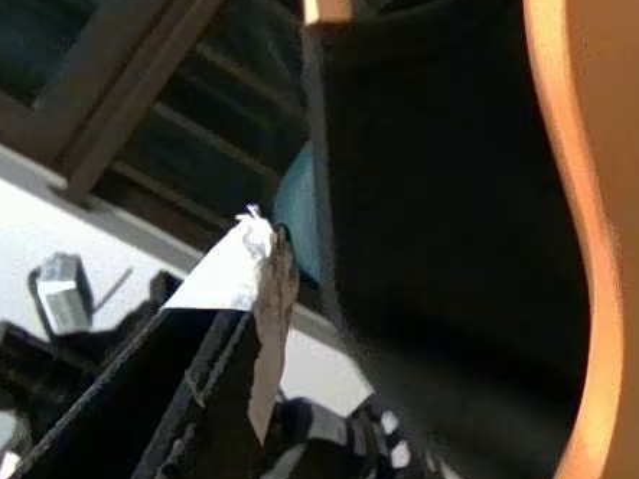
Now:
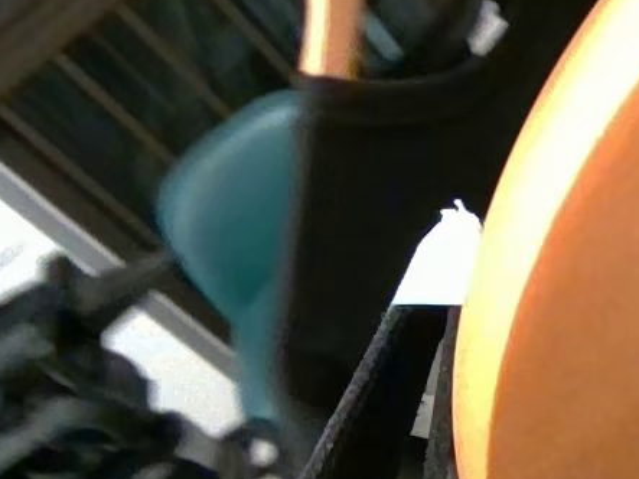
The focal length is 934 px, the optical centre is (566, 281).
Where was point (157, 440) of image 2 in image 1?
[288, 426]
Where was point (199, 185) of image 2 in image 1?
[307, 195]
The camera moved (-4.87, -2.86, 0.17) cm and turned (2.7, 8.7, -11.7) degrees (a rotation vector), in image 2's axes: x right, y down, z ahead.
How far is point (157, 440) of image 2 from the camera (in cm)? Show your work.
Same point in image 1: (288, 426)
Lens distortion: small
Without the rotation = (288, 426) rotated by (-2.7, -8.7, 11.7) degrees = (92, 403)
Parallax in x = 92 - 157 = -65 px
Pixels from centre = 92 - 566 = -474 px
Depth = (focal length × move right - pixels from centre × move ahead) / parallax = (934 × (-4.87) - (-474) × 0.17) / (-65) = (-4548.58 - (-80.58)) / (-65) = -4468 / (-65) = 68.7 cm
